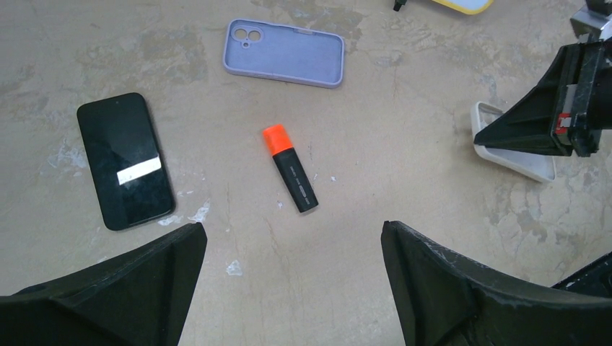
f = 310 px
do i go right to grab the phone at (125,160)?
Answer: no
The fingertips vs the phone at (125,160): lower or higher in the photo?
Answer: lower
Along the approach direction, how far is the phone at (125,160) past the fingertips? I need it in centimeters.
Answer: 15.5
